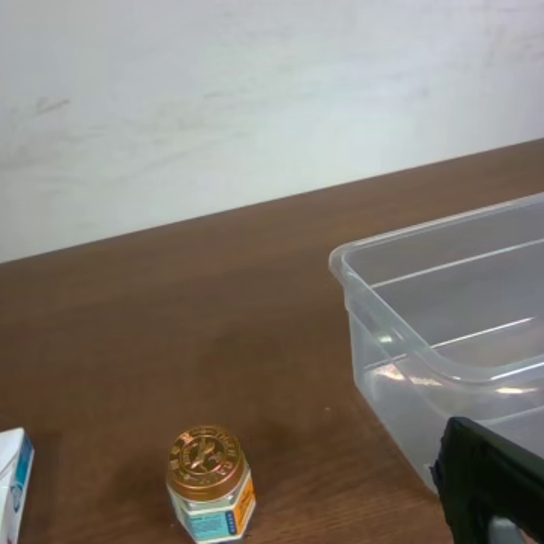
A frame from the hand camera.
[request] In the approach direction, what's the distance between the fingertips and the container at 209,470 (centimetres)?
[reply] approximately 10.0 centimetres
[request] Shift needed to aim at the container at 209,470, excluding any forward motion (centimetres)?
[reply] right: 0.2 centimetres, down: 11.7 centimetres
